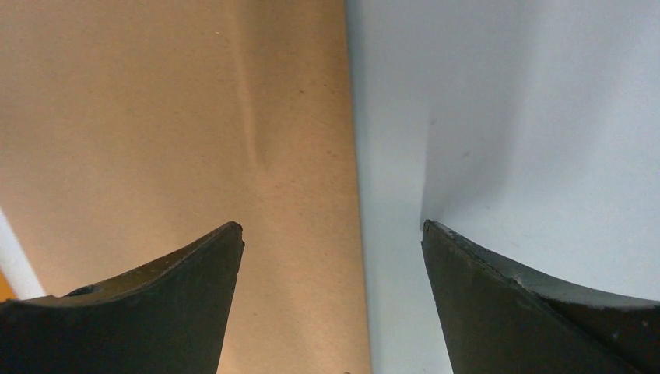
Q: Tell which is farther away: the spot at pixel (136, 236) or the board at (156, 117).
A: the spot at pixel (136, 236)
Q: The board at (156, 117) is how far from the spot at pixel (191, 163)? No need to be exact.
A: about 0.03 meters
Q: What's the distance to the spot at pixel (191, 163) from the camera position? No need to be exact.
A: about 0.18 meters
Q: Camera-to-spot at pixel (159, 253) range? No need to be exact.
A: about 0.22 meters
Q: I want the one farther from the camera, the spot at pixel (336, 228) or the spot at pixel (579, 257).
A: the spot at pixel (336, 228)
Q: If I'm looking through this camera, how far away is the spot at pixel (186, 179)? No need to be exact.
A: about 0.19 meters
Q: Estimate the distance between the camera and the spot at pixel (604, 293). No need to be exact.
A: about 0.07 meters
